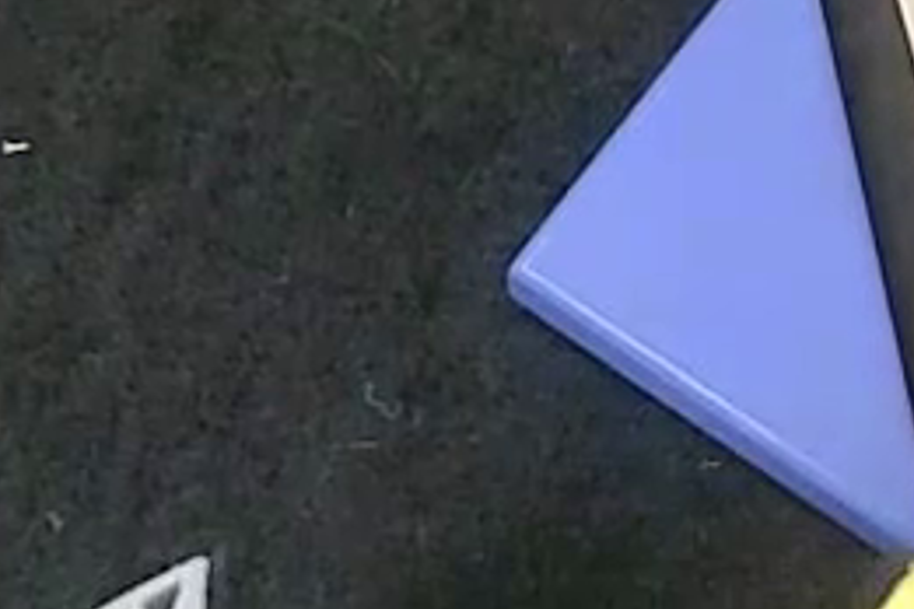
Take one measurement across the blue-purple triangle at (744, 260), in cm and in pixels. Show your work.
Actual span: about 3.3 cm
Edge pixels: (524, 310), (872, 231)
Span in pixels = sqrt((872 - 524)^2 + (310 - 231)^2) = 357 px
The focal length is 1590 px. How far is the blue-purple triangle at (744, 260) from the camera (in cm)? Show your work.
Depth = focal length * actual span / span in pixels = 1590 * 3.3 / 357 = 14.7 cm
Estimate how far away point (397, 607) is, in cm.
15.1
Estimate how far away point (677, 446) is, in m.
0.151
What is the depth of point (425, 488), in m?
0.154
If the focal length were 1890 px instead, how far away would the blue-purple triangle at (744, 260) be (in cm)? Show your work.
Depth = focal length * actual span / span in pixels = 1890 * 3.3 / 357 = 17.5 cm
